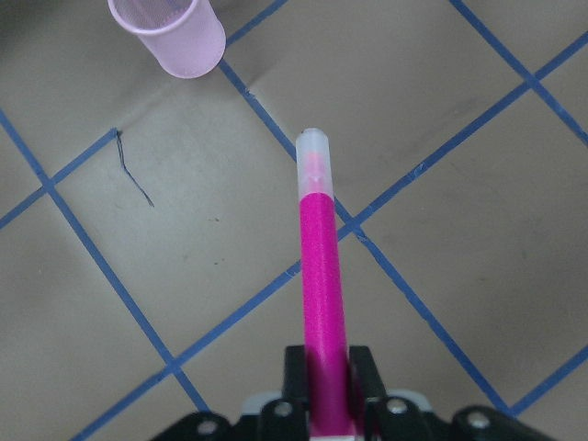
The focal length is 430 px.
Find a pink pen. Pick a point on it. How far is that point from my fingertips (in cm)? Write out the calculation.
Where the fingertips would meet: pixel (327, 374), depth ≈ 16.0 cm
Pink pen: pixel (325, 342), depth ≈ 15.2 cm
Ahead = object depth − fingertip depth = 15.2 − 16.0 = -0.8 cm
Right of the fingertips ≈ -0.1 cm
Down from the fingertips ≈ -1.4 cm
Straight-line distance = √(ahead² + right² + down²) = √((-0.8)² + (-0.1)² + (-1.4)²) = 1.6 cm
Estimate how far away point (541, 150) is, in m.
0.44
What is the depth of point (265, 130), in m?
0.47
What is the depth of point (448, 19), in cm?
46.1
